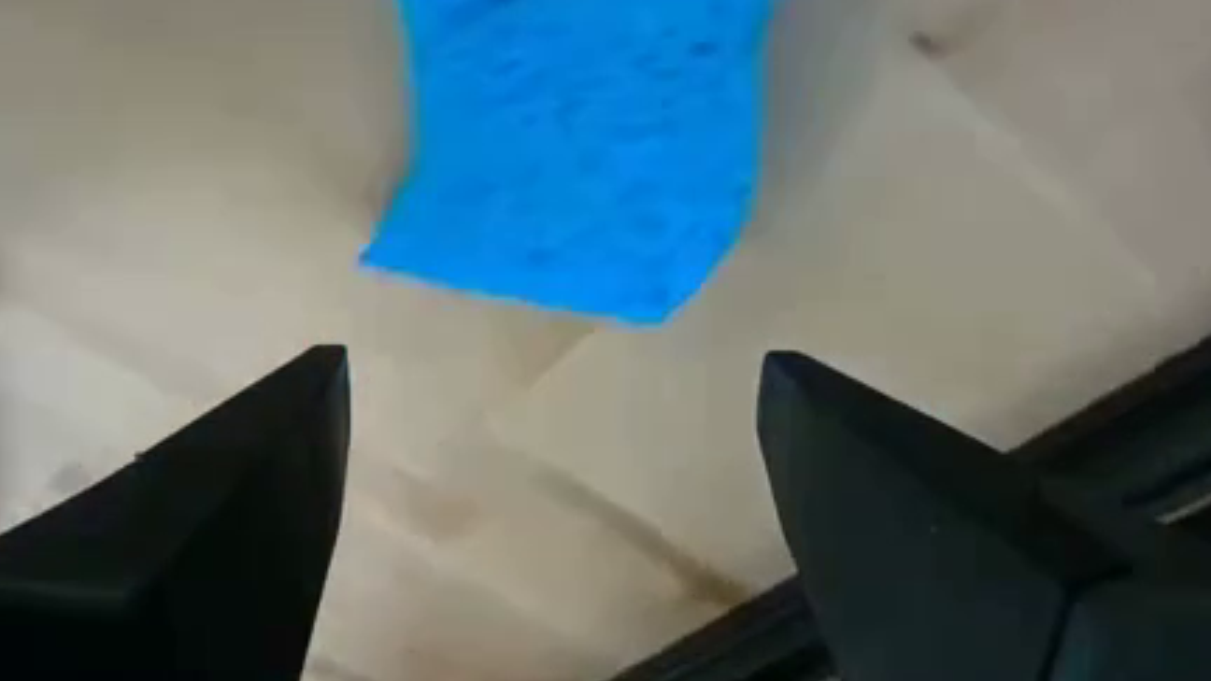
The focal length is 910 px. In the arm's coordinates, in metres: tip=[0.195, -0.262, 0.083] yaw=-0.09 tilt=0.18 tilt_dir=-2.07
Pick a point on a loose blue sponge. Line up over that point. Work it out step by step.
Loose blue sponge: pixel (609, 23)
Going straight down, the gripper lands at: (571, 156)
Gap right in the picture ≈ 0.006 m
Gap up in the picture ≈ 0.027 m
Picture right, in the arm's axes = (cos(yaw), sin(yaw)) = (cos(-0.09), sin(-0.09)) = (0.996, -0.090)
Picture up, in the arm's axes = (-sin(yaw), cos(yaw)) = (0.090, 0.996)
Move = gap right * picture right + gap up * picture up = 0.006 * (0.996, -0.090) + 0.027 * (0.090, 0.996) = (0.008, 0.026) m
New position = tip + move = (0.195, -0.262) + (0.008, 0.026) = (0.203, -0.236) m
Distance to move = sqrt(0.008^2 + 0.026^2) = 0.027 m
Lined up before the move (within 0.02 m)? 0.027 >= 0.02, so no
